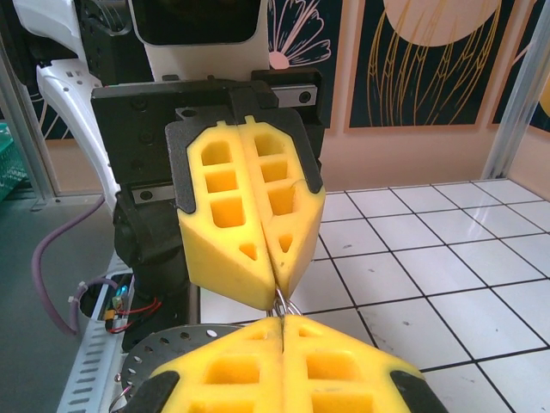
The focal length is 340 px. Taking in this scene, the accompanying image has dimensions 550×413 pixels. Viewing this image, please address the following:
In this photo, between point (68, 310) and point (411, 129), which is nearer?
point (68, 310)

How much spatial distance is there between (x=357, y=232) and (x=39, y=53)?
506 mm

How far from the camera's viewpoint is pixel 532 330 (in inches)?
16.21

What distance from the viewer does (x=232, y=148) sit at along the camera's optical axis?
0.121 m

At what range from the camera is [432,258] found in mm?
526

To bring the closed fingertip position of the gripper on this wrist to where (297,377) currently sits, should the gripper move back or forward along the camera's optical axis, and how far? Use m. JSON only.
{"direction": "back", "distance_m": 0.031}

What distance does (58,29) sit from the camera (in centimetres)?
31.0

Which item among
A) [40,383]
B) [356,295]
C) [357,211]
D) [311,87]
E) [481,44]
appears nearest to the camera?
[311,87]

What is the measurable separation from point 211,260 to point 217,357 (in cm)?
4.0

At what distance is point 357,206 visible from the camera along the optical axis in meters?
0.661

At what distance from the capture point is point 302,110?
16.8 cm

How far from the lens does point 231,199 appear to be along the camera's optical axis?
0.362 feet

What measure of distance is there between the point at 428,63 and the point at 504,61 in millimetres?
178

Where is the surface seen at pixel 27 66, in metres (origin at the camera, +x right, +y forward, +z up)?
(-0.283, 0.385, 0.164)

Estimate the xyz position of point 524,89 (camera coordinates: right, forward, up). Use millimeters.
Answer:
(547, 735, 264)

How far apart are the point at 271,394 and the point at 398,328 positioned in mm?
401

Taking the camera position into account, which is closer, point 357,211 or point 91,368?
point 91,368

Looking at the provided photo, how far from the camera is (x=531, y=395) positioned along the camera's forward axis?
1.123ft

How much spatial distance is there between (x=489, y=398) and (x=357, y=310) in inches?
6.23

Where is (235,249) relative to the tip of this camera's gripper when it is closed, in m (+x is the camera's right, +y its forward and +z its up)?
(-0.014, 0.009, 0.023)

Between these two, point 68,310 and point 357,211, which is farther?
point 357,211

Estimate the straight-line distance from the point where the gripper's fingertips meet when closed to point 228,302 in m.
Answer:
0.364

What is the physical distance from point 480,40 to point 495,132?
0.747ft

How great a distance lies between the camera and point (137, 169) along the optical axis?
148 mm

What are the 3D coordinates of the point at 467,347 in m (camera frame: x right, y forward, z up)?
(0.223, 0.389, -0.158)

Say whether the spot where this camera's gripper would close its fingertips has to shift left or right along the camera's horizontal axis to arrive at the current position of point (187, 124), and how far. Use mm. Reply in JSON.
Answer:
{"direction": "left", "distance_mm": 34}

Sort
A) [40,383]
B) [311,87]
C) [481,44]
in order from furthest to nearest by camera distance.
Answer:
[481,44] > [40,383] > [311,87]
